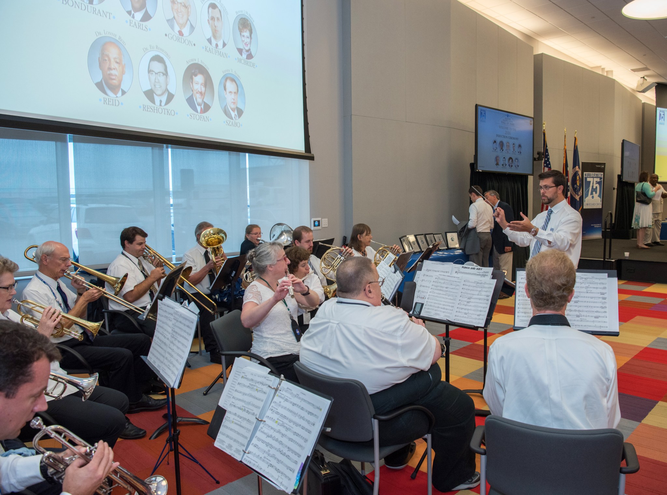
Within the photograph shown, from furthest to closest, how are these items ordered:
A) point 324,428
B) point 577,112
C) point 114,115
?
point 577,112, point 114,115, point 324,428

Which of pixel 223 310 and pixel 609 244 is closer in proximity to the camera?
pixel 223 310

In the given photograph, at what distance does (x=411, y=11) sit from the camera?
7414 mm

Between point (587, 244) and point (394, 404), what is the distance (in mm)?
12572

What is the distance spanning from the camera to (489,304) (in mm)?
2799

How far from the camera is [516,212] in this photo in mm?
9602

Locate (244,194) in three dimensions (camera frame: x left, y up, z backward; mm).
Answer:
(1186, 704, -5945)

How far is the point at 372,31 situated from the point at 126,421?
20.3ft

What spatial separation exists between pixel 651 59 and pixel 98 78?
1438 centimetres

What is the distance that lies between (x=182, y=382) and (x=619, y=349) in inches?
178

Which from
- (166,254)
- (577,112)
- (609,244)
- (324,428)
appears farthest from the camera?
(577,112)

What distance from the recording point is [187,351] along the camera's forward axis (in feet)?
6.81

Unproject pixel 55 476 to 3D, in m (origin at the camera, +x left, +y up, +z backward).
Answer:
(0.95, -0.78, -1.52)

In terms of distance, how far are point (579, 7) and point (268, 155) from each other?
7.57m

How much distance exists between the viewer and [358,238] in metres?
5.00

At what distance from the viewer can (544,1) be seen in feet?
28.7

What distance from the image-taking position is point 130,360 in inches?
129

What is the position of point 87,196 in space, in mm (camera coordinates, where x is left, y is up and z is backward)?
(2480, 518, -4508)

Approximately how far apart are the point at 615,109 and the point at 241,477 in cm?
1573

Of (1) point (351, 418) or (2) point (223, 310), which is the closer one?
(1) point (351, 418)

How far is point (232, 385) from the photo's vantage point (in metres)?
1.78

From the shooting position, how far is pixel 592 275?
2488 millimetres

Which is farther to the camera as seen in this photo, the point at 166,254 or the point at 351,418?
the point at 166,254
